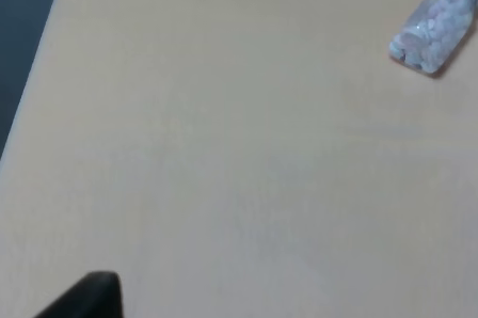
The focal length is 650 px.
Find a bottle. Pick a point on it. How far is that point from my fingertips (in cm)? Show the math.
Where the fingertips would meet: pixel (303, 314), depth: about 12.4 cm
Bottle: pixel (432, 32), depth: about 42.7 cm
Forward = object depth - fingertip depth = 42.7 - 12.4 = 30.3 cm
Right of the fingertips: about 9.3 cm
Down from the fingertips: about -11.2 cm
Distance = sqrt(forward^2 + right^2 + down^2) = sqrt(30.3^2 + 9.3^2 + (-11.2)^2) = 33.6 cm
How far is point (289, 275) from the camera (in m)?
0.350
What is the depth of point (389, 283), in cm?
34.8
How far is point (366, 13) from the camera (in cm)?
47.1
